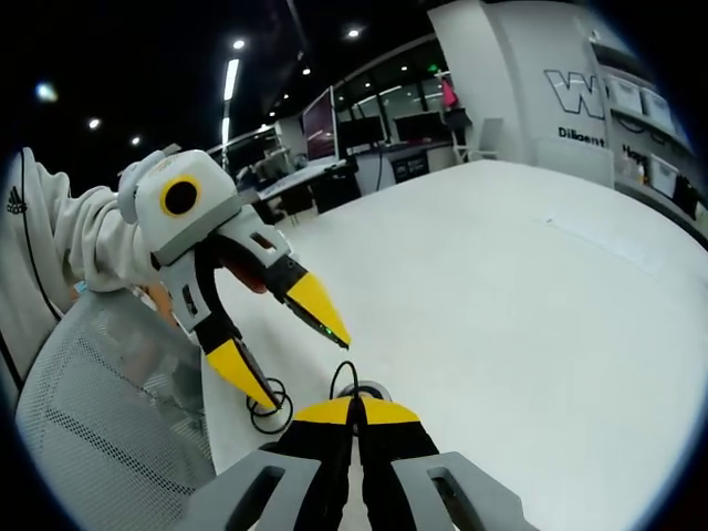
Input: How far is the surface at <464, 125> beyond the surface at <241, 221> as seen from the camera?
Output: 1593 millimeters
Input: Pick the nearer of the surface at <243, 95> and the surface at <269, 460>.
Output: the surface at <269, 460>
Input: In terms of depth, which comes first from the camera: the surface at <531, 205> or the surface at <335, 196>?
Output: the surface at <531, 205>
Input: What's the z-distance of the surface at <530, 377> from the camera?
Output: 138 millimeters
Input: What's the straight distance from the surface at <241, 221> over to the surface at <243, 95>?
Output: 4381 millimeters
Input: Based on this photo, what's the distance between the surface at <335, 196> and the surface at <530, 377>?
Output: 2519 millimeters
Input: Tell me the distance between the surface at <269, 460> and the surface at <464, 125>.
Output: 2545 millimeters
